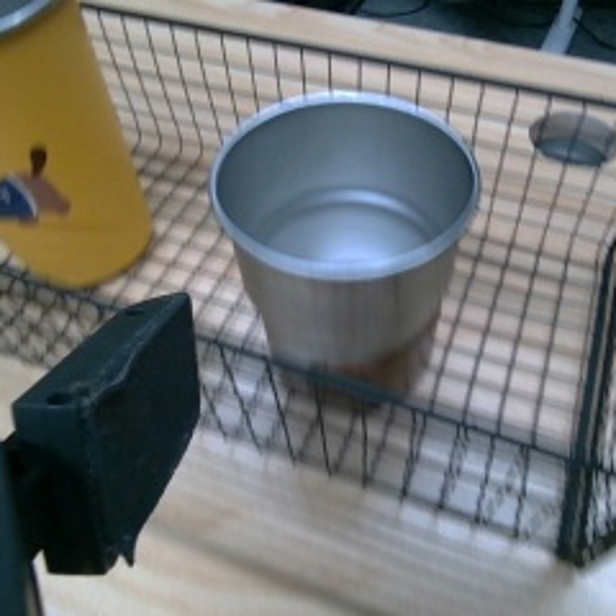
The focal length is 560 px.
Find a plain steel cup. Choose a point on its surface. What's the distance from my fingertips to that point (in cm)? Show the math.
Where the fingertips would meet: pixel (405, 340), depth: about 11.2 cm
Plain steel cup: pixel (345, 173), depth: about 20.4 cm
Forward = object depth - fingertip depth = 20.4 - 11.2 = 9.2 cm
Right of the fingertips: about -1.5 cm
Down from the fingertips: about -5.6 cm
Total distance = sqrt(forward^2 + right^2 + down^2) = sqrt(9.2^2 + (-1.5)^2 + (-5.6)^2) = 10.9 cm
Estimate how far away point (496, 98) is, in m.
0.334
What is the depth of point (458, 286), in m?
0.246
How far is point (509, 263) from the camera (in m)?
0.254
